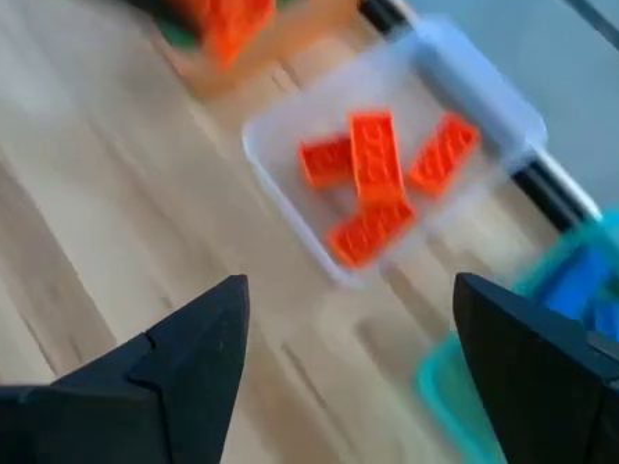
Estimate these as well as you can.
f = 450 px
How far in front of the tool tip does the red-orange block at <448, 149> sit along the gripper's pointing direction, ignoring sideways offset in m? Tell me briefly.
About 0.256 m, forward only.
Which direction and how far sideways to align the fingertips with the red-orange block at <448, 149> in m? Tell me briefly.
Estimate: 0.095 m to the right.
